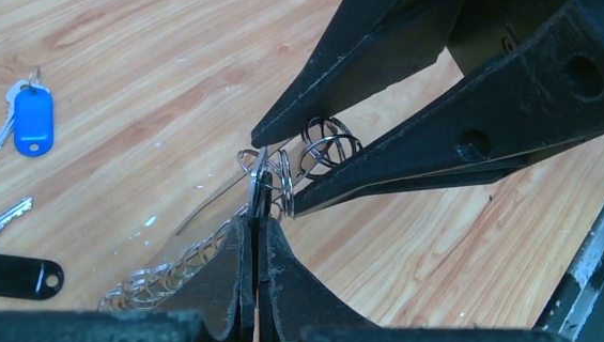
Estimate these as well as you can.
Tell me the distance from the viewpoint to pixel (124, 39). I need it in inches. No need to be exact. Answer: Looks like 13 inches.
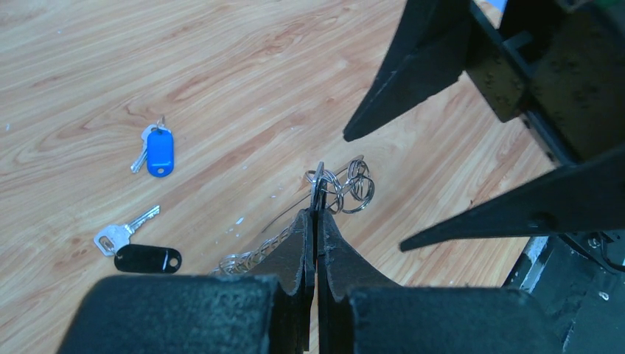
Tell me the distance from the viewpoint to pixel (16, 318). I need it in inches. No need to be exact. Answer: Looks like 8 inches.
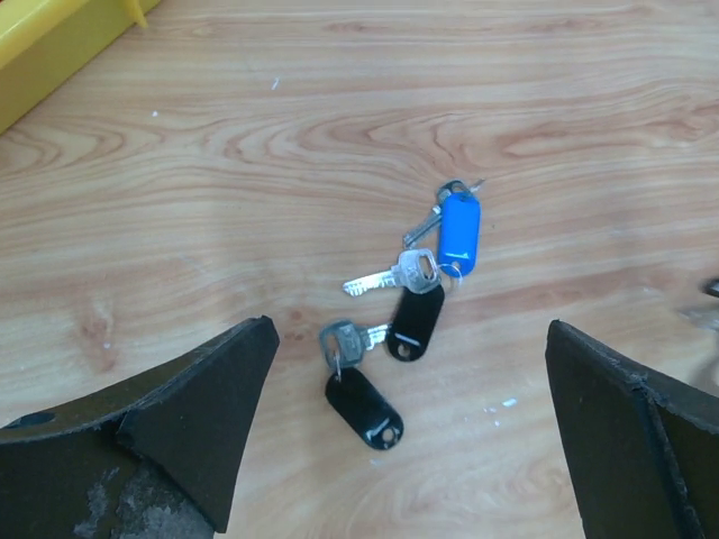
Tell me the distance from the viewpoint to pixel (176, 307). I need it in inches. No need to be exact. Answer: Looks like 10 inches.
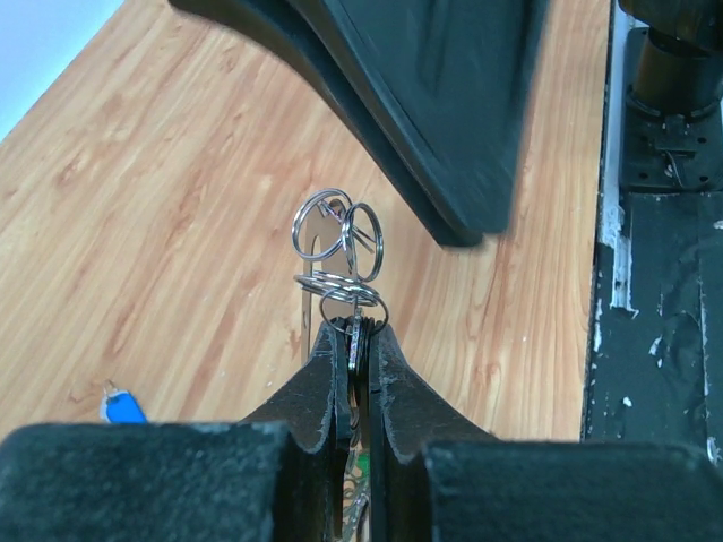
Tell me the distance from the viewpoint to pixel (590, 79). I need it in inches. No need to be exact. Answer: Looks like 18 inches.
